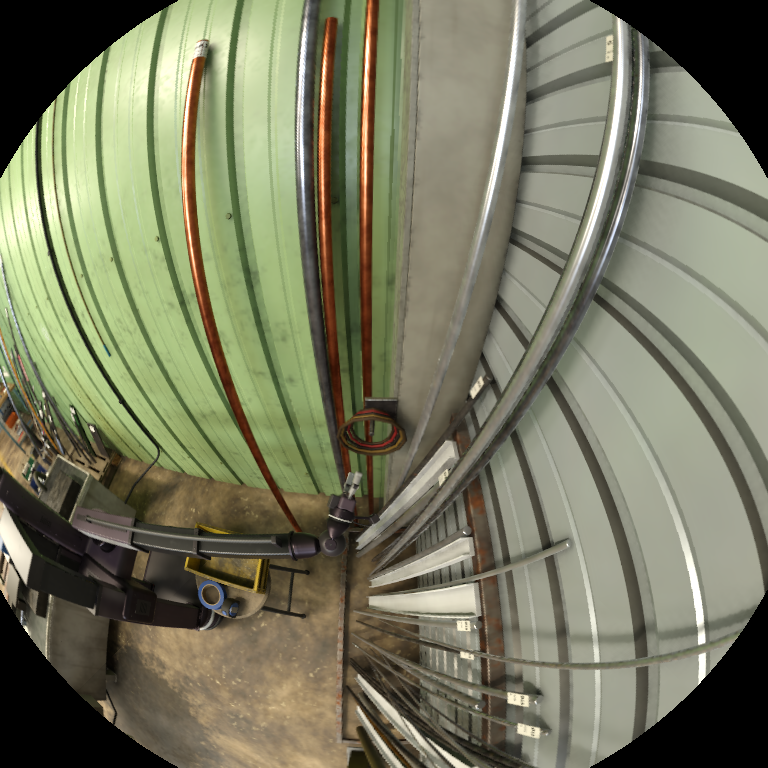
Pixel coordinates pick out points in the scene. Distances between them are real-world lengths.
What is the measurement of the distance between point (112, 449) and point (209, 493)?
122.6 centimetres

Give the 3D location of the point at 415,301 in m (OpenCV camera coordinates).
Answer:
(0.059, -0.154, 0.471)

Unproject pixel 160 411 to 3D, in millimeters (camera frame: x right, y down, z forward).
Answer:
(-1176, 145, 1024)

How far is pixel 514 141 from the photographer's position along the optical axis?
0.832 feet

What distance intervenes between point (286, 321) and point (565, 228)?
0.706 metres

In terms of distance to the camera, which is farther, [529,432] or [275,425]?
[275,425]

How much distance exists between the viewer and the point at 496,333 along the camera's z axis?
18.54 inches

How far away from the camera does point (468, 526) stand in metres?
0.455

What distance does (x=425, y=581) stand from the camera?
963mm

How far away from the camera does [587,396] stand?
224 millimetres

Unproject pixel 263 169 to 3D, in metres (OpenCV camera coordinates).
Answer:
(-0.282, -0.502, 0.423)

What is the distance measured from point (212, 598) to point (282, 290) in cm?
106.8

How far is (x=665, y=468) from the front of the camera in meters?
0.111

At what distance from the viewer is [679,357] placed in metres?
0.111

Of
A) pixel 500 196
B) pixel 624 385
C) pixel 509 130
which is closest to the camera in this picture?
pixel 624 385

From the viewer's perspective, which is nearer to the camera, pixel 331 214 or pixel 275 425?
pixel 331 214

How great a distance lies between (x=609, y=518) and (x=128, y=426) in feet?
7.193

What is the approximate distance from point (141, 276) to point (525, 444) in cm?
114.2

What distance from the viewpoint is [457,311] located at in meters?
0.413

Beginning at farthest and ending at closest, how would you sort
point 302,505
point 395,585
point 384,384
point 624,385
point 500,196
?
point 302,505, point 395,585, point 384,384, point 500,196, point 624,385

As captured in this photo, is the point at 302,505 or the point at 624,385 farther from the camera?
the point at 302,505

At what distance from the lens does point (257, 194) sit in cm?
46.5

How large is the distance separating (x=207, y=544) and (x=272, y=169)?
3.119 ft
